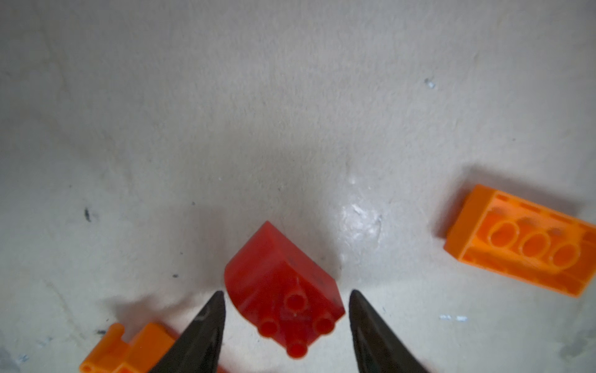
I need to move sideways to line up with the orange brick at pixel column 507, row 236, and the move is 9.7 cm right.
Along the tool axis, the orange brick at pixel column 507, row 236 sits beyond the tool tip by 0.9 cm.
